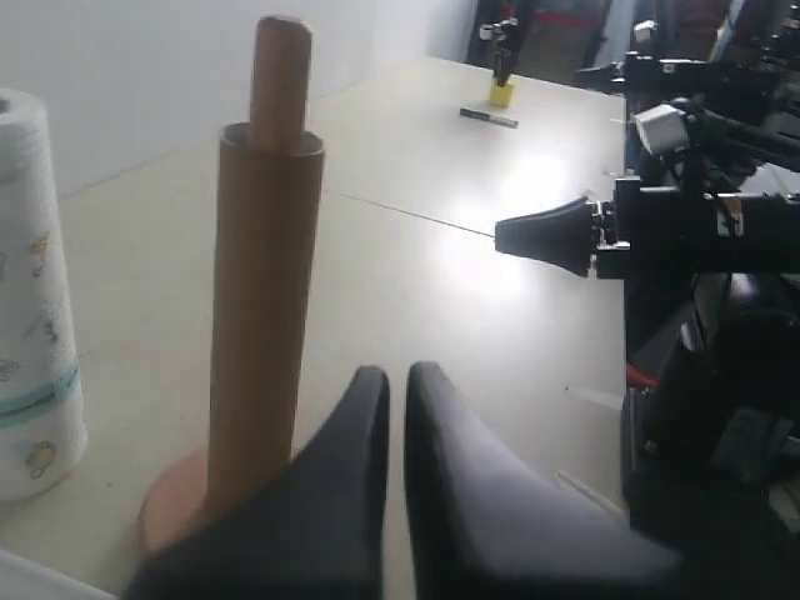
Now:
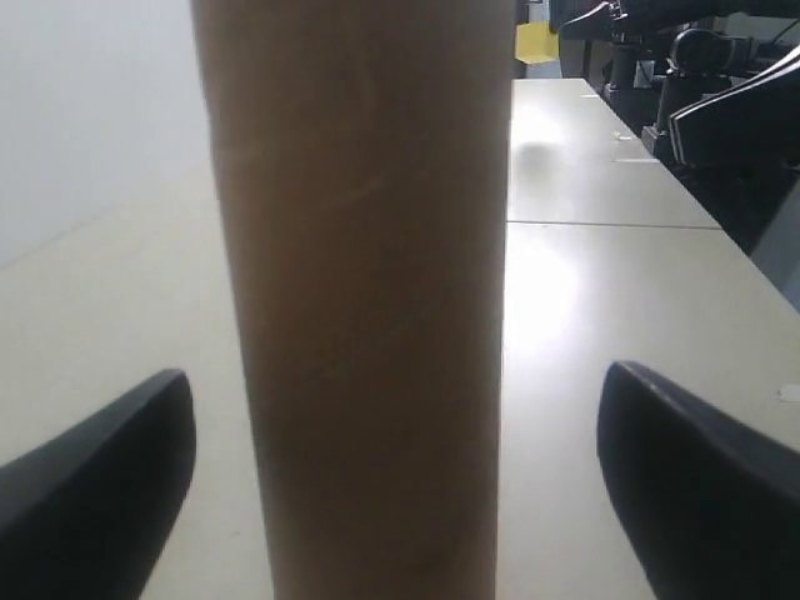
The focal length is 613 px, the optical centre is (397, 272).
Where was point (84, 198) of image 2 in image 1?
[164, 140]
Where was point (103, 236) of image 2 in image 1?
[172, 173]
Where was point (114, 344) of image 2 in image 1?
[168, 260]
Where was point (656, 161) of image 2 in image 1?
hidden
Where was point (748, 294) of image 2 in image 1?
[599, 325]
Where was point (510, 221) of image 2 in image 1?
[472, 231]
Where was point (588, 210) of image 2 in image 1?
hidden
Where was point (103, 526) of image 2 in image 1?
on the gripper
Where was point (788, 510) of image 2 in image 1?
on the gripper
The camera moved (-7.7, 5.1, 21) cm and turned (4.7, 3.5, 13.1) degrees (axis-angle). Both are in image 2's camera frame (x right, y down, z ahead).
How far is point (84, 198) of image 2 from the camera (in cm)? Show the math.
In image 1: (164, 140)
Lens distortion: small
Corrected for the turn = (164, 140) rotated by (-4.7, -3.5, -13.1) degrees = (104, 250)
Shift in y = 250 - 198 = 52 px
Pixels from centre = 250 - 272 = -22 px
Depth = (focal length · move down - pixels from centre · move ahead) / shift = (613 · 5.1 - (-22) · 21) / 52 = (3126.3 - (-462)) / 52 = 3588.3 / 52 = 69.0 cm
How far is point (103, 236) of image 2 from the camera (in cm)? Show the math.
In image 1: (172, 173)
Lens distortion: small
Corrected for the turn = (172, 173) rotated by (-4.7, -3.5, -13.1) degrees = (119, 280)
Shift in y = 280 - 236 = 44 px
Pixels from centre = 280 - 272 = 8 px
Depth = (focal length · move down - pixels from centre · move ahead) / shift = (613 · 5.1 - 8 · 21) / 44 = (3126.3 - 168) / 44 = 2958.3 / 44 = 67.2 cm
